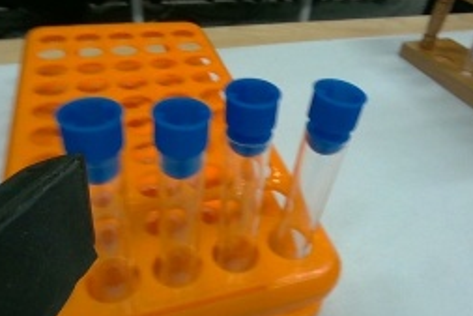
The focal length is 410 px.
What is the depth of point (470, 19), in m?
0.581
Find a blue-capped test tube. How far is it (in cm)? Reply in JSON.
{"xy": [339, 98], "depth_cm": 12.3}
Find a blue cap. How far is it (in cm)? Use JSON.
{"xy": [88, 116], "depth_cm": 10.4}
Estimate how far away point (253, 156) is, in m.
0.124
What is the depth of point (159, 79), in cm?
25.4
